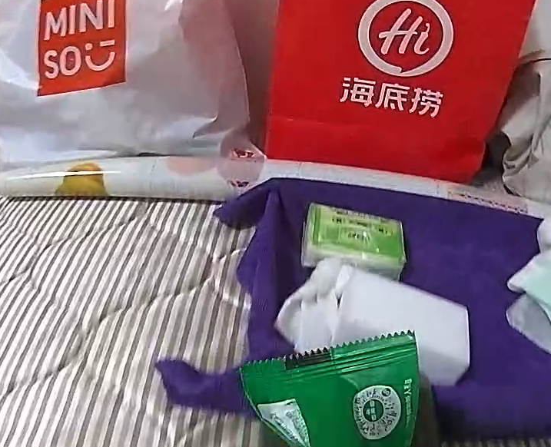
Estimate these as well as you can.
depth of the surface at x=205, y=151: 42.3 cm
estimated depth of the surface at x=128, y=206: 41.2 cm
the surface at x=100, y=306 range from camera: 31.4 cm
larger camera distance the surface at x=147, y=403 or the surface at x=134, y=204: the surface at x=134, y=204
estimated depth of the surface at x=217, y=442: 23.5 cm
